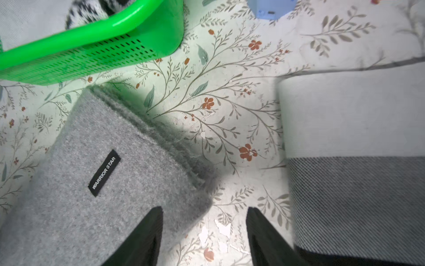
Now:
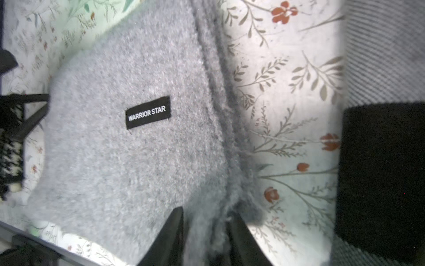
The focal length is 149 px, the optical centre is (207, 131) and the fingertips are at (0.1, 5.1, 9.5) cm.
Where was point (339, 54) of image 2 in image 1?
[286, 192]
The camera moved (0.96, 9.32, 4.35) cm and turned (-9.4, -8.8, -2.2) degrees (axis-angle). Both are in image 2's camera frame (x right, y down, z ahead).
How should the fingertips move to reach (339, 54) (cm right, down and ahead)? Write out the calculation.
Same point in image 1: (286, 192)
Lens distortion: small, but non-square pixels can throw off triangulation
Depth ≈ 11.1 cm
Right of the camera ≈ 9.9 cm
Down from the camera ≈ -5.3 cm
From the fingertips = (right, down, depth) − fingertips = (9.9, -5.3, 11.1) − (0.1, 5.1, 9.5) = (9.8, -10.4, 1.6) cm
Is that point where the fingertips would close? no
